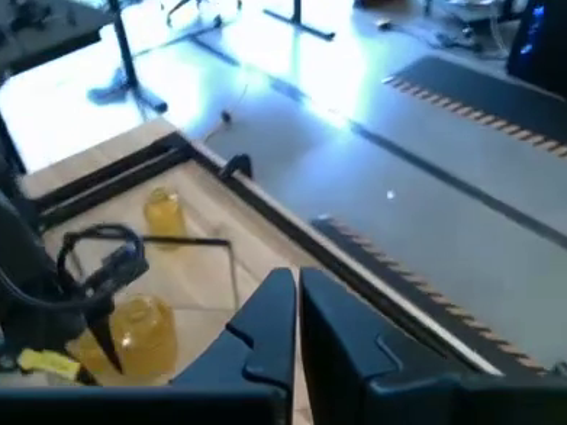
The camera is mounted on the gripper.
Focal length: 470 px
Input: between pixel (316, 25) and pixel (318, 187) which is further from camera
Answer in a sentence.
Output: Pixel (316, 25) is the farther one.
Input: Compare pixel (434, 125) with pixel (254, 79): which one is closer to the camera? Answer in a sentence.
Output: The nearer one is pixel (434, 125).
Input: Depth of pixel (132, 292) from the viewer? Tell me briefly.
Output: Roughly 70 centimeters.
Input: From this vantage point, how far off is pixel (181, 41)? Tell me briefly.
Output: Somewhere near 338 centimeters.
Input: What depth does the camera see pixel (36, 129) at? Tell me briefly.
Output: Looks like 256 centimeters.
